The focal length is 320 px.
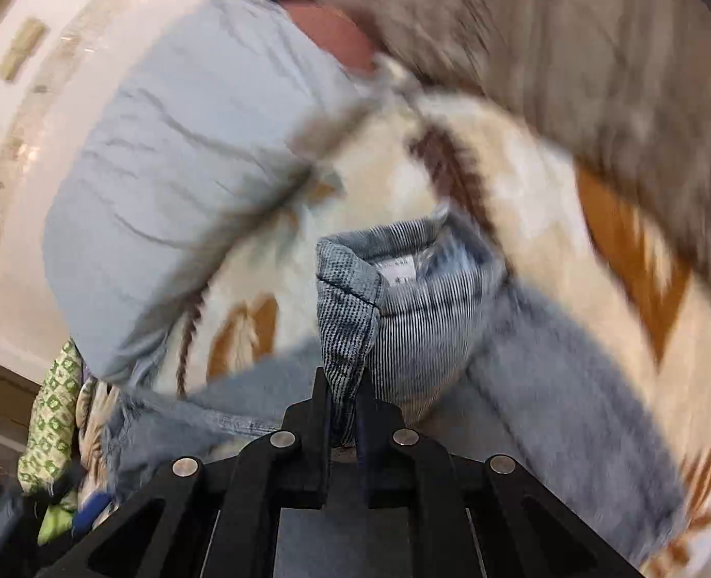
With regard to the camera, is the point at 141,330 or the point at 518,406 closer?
the point at 518,406

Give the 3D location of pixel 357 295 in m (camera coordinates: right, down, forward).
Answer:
(0.001, 0.003, 0.119)

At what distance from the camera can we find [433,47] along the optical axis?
279mm

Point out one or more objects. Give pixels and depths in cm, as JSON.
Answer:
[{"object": "pants", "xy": [566, 405], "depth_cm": 12.6}, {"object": "pant leg", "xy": [400, 291], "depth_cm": 12.5}]

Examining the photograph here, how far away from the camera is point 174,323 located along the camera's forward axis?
41.8cm

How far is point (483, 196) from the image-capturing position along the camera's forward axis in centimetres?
22.2

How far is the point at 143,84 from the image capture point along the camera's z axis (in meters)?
0.32

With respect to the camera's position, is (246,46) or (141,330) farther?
(141,330)

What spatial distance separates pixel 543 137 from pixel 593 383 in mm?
195

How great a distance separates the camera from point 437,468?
6.4 centimetres

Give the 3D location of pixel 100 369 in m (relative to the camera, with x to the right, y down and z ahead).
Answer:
(-0.419, 0.133, 0.387)

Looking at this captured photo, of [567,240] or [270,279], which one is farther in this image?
[270,279]

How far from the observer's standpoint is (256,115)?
312mm

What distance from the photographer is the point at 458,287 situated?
0.426 ft

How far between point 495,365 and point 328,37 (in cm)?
46.6

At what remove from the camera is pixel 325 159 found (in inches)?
14.31

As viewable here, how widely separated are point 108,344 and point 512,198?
0.55m

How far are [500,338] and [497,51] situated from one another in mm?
242
